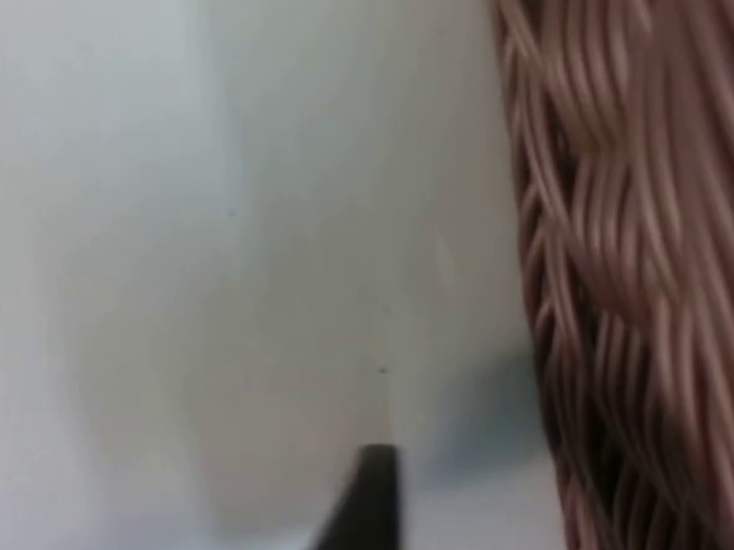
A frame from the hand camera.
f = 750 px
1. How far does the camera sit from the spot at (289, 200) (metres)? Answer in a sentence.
The distance from the camera to the spot at (289, 200) comes out to 0.118 meters.
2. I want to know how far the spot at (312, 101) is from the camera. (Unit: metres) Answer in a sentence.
The camera sees the spot at (312, 101) at a depth of 0.118 meters.
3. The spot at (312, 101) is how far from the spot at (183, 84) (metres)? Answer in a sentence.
The distance of the spot at (183, 84) from the spot at (312, 101) is about 0.019 meters.
